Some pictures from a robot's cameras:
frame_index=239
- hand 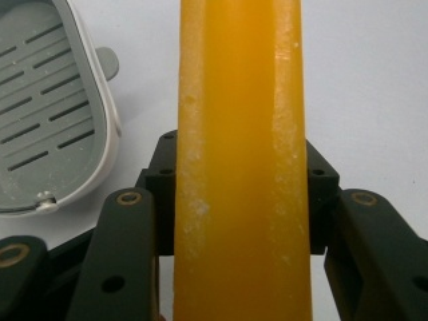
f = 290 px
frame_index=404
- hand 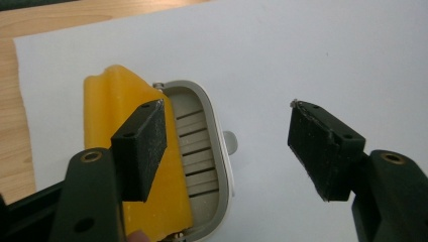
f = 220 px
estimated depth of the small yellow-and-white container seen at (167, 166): 0.158 meters
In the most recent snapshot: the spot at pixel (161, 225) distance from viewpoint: 0.133 meters
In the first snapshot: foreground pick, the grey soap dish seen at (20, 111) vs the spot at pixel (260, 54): the spot at pixel (260, 54)
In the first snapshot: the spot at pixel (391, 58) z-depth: 0.234 meters
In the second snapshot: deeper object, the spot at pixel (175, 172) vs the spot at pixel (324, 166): the spot at pixel (175, 172)
